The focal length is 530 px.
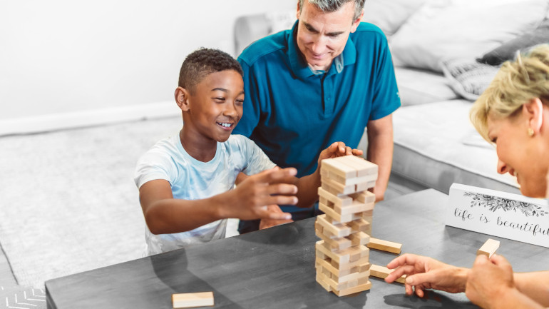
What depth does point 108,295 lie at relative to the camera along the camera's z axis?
98 cm

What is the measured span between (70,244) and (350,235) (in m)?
1.62

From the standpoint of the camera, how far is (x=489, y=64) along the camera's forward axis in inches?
101

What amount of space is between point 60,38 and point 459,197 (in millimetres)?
2987

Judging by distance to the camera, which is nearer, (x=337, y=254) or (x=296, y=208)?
(x=337, y=254)

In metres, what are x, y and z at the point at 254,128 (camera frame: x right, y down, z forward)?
(-0.06, -0.08, 1.64)

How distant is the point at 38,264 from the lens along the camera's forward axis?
2094mm

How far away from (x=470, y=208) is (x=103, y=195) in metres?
1.96

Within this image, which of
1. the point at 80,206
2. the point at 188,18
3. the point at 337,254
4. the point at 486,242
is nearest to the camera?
the point at 337,254

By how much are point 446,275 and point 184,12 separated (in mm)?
3207

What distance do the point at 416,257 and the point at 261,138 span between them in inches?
28.4

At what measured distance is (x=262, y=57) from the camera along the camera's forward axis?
60.7 inches

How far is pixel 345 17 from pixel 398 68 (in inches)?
67.8

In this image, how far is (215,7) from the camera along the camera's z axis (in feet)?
12.8

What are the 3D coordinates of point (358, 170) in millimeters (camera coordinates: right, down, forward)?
(141, 28, 898)

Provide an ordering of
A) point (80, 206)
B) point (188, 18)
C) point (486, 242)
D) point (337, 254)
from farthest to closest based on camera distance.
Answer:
1. point (188, 18)
2. point (80, 206)
3. point (486, 242)
4. point (337, 254)

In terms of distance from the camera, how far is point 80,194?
8.87 feet

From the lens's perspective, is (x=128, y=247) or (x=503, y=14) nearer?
(x=128, y=247)

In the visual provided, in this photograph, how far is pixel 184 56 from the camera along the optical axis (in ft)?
12.8

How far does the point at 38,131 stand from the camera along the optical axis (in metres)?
3.58

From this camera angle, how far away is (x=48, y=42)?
11.3 feet

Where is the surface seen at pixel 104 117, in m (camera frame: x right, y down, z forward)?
(-1.19, -0.26, 3.74)

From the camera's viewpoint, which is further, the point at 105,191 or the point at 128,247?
the point at 105,191
